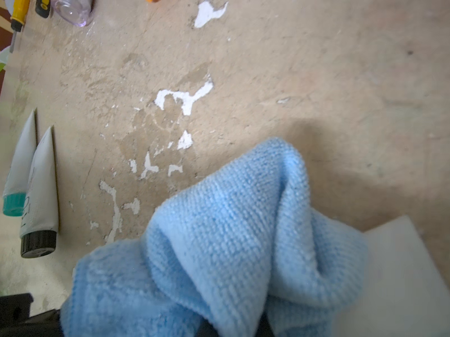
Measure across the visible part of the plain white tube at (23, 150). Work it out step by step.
Physical size: about 15.8 cm
Edges: (10, 215), (32, 111)
Apparent size = sqrt((32 - 10)^2 + (215 - 111)^2) = 106 px
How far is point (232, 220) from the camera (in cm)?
7.0
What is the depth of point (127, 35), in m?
0.20
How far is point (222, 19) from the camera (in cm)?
14.5
